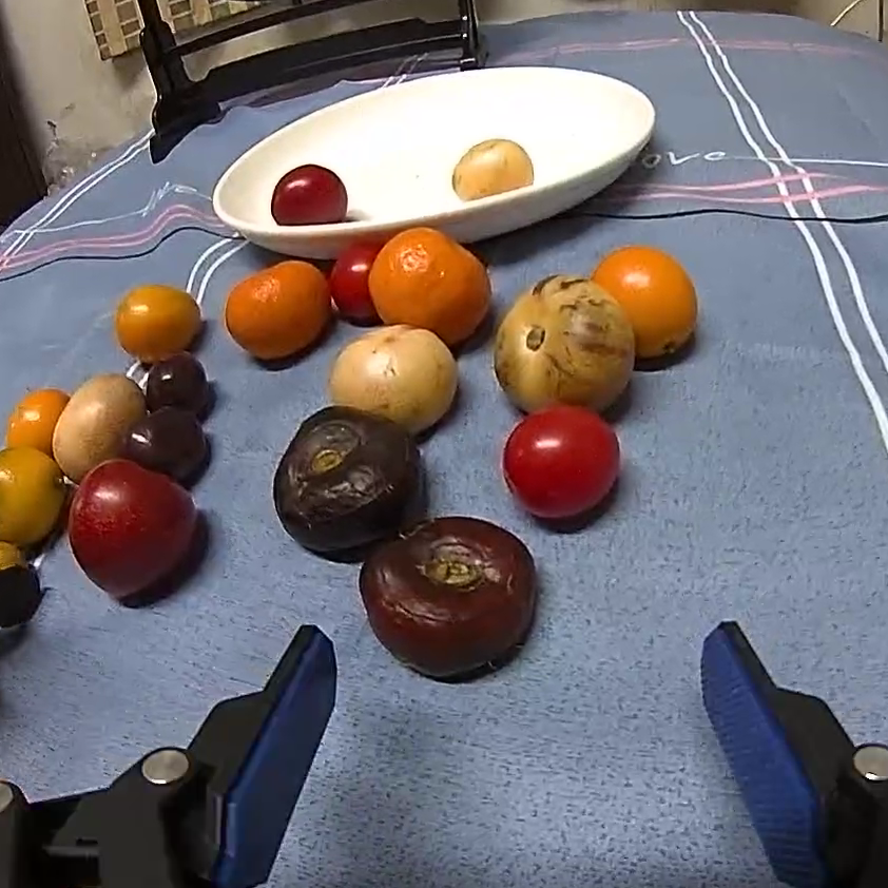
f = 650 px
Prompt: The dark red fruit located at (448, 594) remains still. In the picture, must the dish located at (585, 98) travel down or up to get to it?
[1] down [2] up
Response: [1]

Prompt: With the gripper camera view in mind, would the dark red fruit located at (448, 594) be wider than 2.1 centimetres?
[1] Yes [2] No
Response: [1]

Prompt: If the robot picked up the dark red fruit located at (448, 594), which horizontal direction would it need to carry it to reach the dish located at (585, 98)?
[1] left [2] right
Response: [2]

